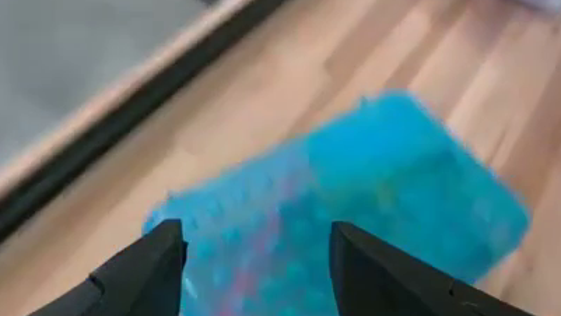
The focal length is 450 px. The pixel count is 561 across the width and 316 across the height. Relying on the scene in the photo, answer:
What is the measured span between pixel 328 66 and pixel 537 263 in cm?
22.6

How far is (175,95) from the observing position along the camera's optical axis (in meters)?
0.365

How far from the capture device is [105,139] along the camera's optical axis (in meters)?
0.325

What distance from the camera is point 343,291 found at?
0.322 ft

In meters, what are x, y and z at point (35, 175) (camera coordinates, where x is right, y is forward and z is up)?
(-0.172, 0.298, -0.012)

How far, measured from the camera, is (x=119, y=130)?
332 millimetres

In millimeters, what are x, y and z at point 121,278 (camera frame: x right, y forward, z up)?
(-26, 70, -20)

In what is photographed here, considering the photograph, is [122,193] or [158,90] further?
[158,90]

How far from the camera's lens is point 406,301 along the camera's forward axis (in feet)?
0.244

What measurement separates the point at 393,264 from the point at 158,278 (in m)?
0.042

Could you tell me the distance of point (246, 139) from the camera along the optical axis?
35.8 cm

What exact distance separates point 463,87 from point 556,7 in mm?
198

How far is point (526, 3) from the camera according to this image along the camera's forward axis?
0.544 meters

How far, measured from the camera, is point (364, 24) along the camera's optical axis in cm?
46.6

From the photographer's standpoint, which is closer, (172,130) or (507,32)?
(172,130)

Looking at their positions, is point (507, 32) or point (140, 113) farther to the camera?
point (507, 32)

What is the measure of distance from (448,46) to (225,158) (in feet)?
0.871

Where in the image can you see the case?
[388,181]
